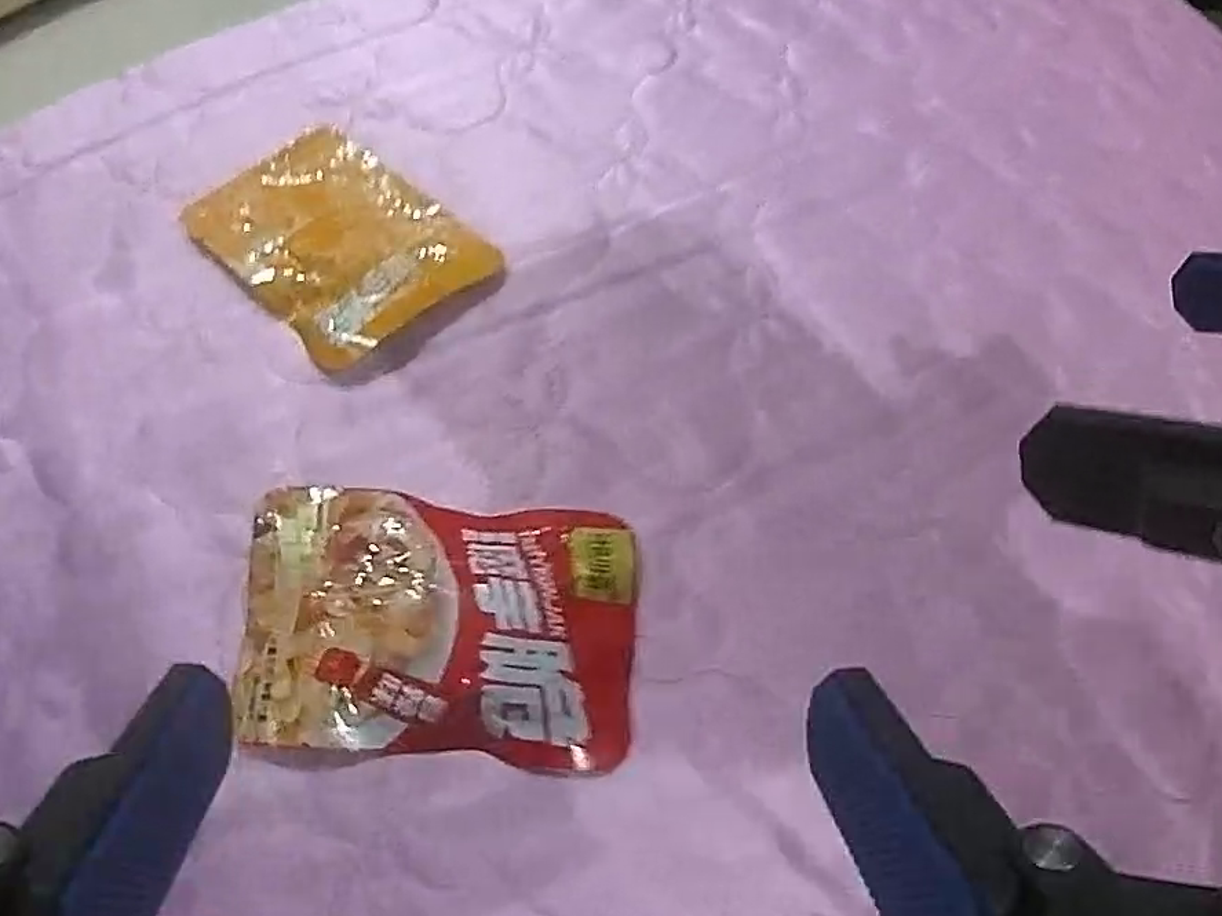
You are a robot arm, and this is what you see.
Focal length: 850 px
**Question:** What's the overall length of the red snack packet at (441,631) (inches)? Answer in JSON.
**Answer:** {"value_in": 3.4}

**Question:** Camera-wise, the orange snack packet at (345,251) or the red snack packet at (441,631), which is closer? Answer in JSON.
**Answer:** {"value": "red snack packet"}

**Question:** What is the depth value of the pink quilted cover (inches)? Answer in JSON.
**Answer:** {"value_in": 9.8}

